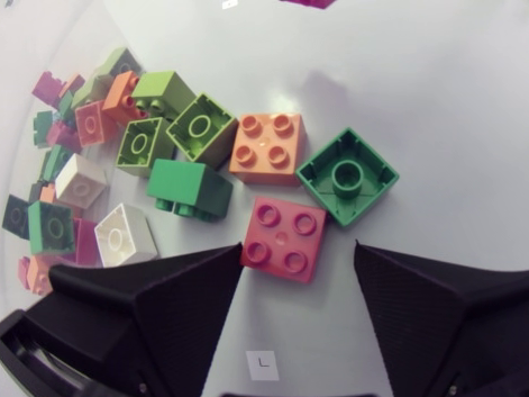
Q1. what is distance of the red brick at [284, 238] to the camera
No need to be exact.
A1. ~0.10 m

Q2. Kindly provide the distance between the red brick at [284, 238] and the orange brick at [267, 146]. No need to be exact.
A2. ~0.04 m

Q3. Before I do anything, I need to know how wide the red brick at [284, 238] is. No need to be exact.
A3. ~0.03 m

